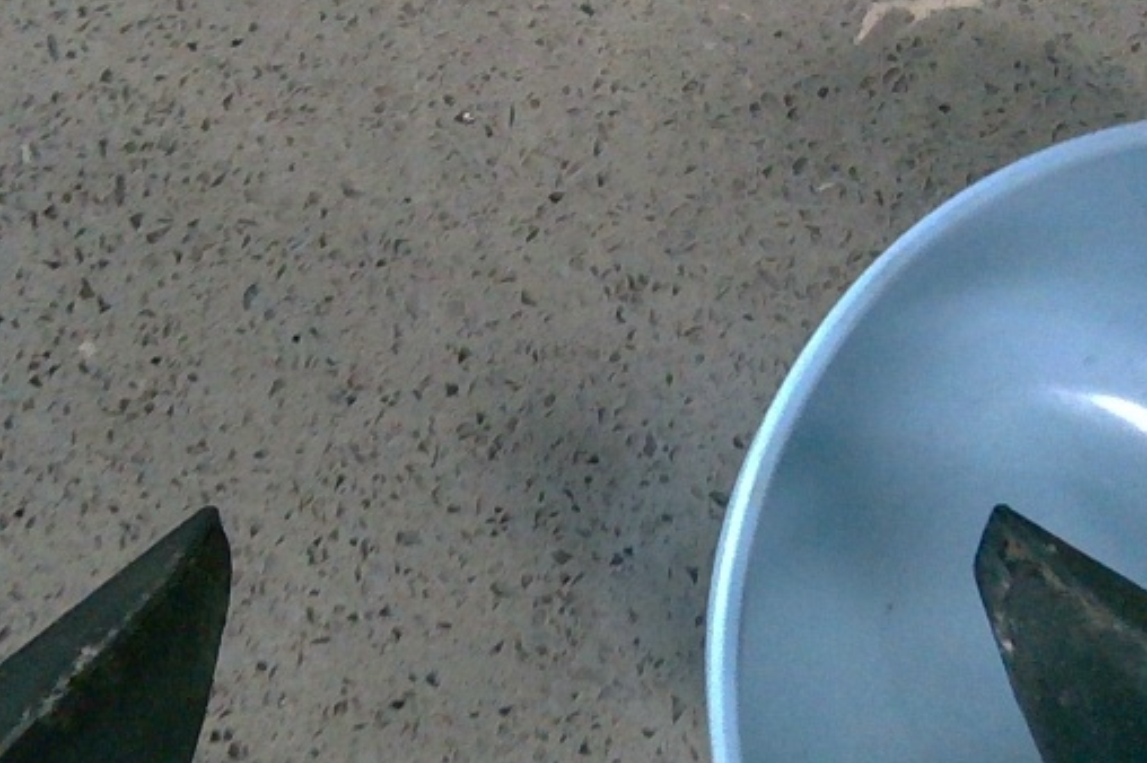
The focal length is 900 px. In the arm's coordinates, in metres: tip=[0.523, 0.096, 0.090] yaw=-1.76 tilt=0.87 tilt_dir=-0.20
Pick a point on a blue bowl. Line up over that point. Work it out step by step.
Blue bowl: pixel (1032, 357)
Spot straight below the gripper: (552, 582)
Offset right in the picture ≈ 0.080 m
Offset up in the picture ≈ 0.037 m
Picture right, in the arm's axes = (cos(yaw), sin(yaw)) = (cos(-1.76), sin(-1.76)) = (-0.188, -0.982)
Picture up, in the arm's axes = (-sin(yaw), cos(yaw)) = (0.982, -0.188)
Move = offset right * picture right + offset up * picture up = 0.080 * (-0.188, -0.982) + 0.037 * (0.982, -0.188) = (0.021, -0.086) m
Goal = tip + move = (0.523, 0.096) + (0.021, -0.086) = (0.544, 0.010) m
Distance to move = sqrt(0.021^2 + (-0.086)^2) = 0.089 m
Already lined up (within 0.02 m)? 0.089 >= 0.02, so no
